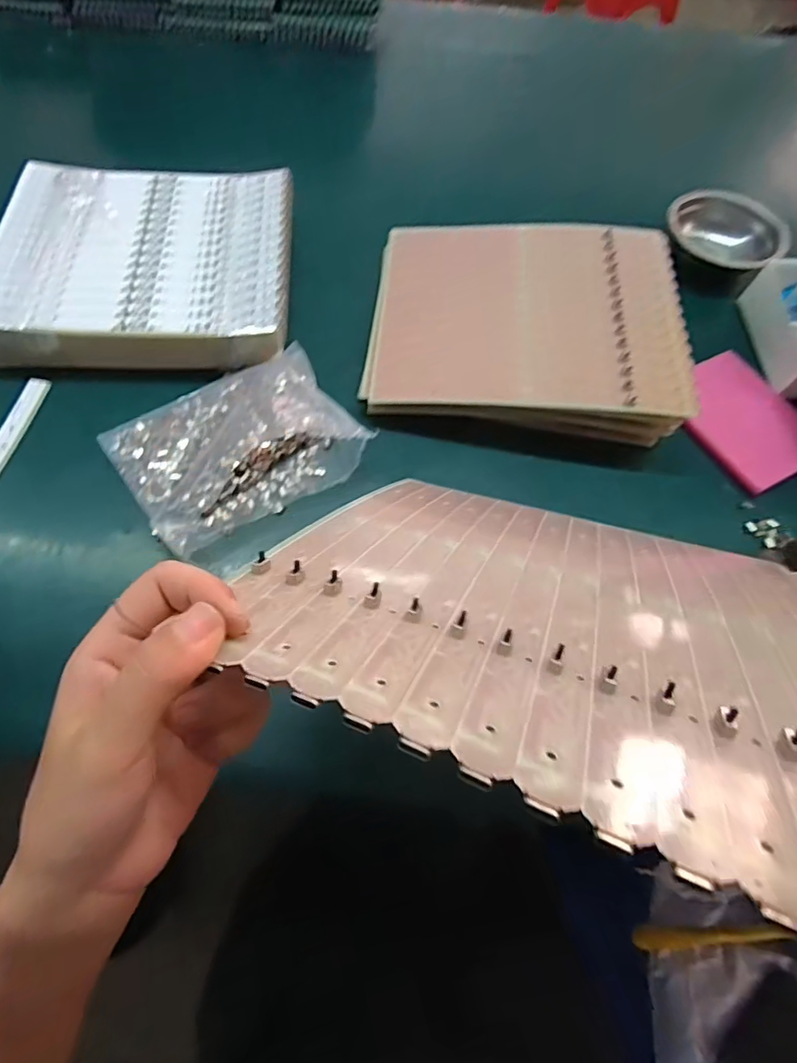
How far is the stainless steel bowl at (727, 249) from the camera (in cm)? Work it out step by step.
Opposite edges: (668, 242), (790, 242)
Physical size ≈ 14.1 cm
Size in pixels = 790 − 668 = 122 px
Focal length ≈ 540 px
Distance = focal length × physical size ÷ size in pixels = 540 × 14.1 ÷ 122 = 62.4 cm
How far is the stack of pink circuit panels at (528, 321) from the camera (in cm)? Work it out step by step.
Opposite edges: (372, 316), (692, 355)
Physical size ≈ 32.3 cm
Size in pixels = √((692 − 372)² + (355 − 316)²) = 322 px
Distance = focal length × physical size ÷ size in pixels = 540 × 32.3 ÷ 322 = 54.2 cm
